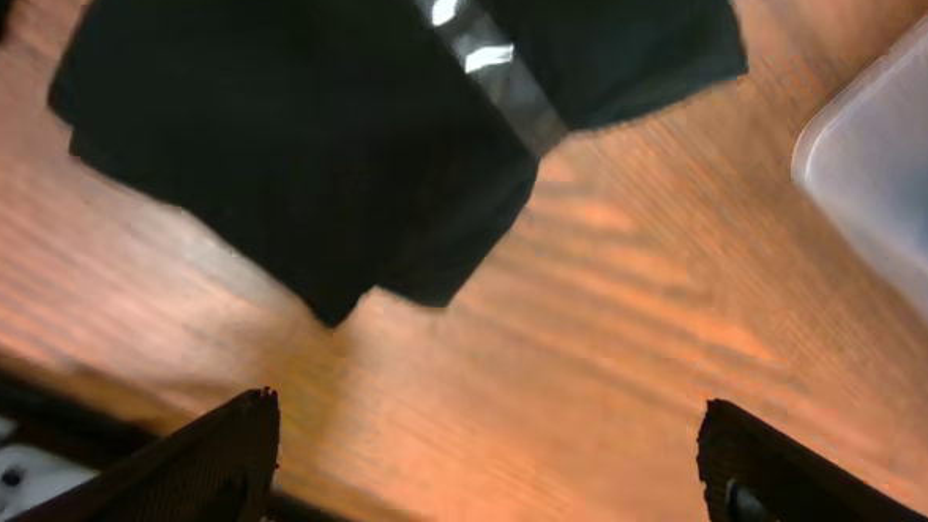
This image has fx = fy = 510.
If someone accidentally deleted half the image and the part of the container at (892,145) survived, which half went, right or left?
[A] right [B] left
[B]
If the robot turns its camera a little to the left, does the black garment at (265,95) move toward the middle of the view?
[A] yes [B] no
[A]
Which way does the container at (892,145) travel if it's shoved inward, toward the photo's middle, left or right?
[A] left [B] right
[A]
